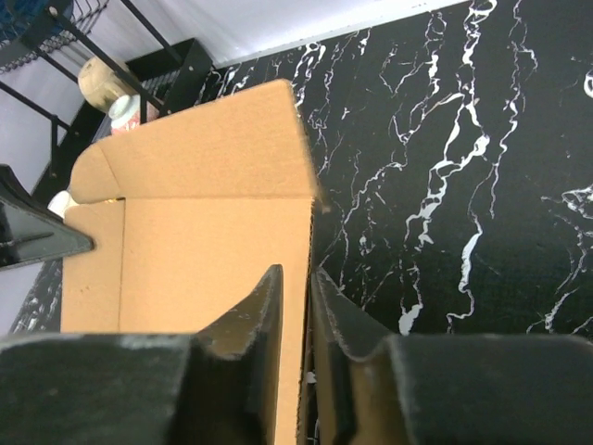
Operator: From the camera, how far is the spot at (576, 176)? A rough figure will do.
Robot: 0.26 meters from the camera.
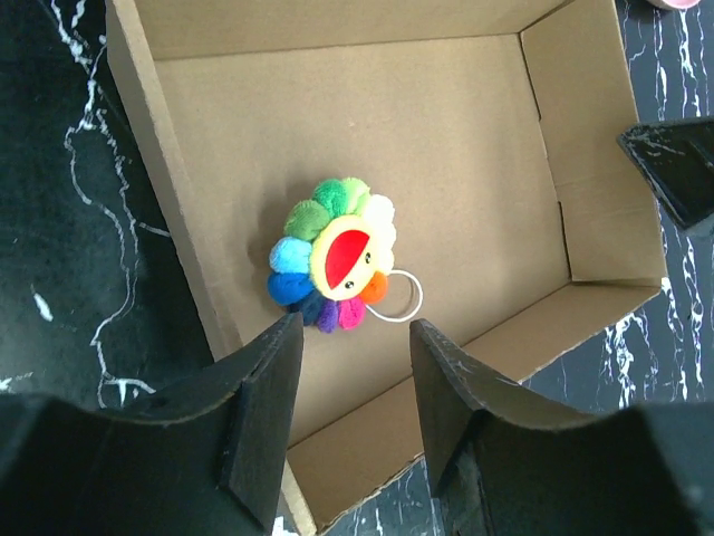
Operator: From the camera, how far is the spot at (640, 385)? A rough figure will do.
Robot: 0.38 meters from the camera.
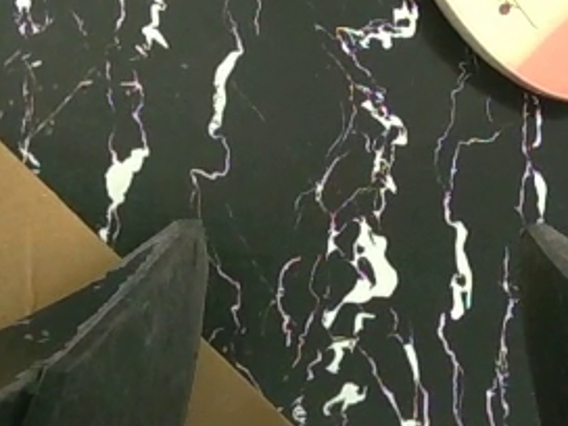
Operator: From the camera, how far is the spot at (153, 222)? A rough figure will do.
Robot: 0.35 meters from the camera.
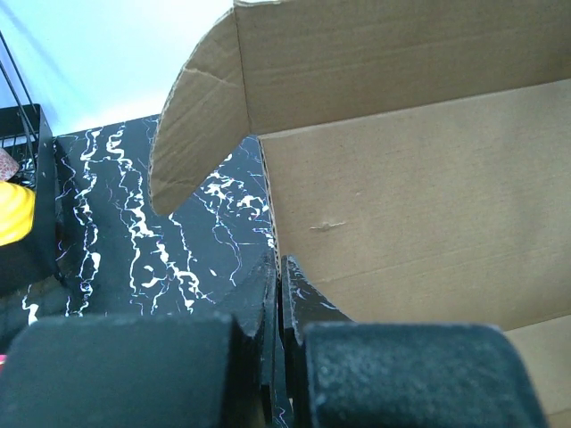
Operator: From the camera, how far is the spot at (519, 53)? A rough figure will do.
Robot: 0.14 meters from the camera.
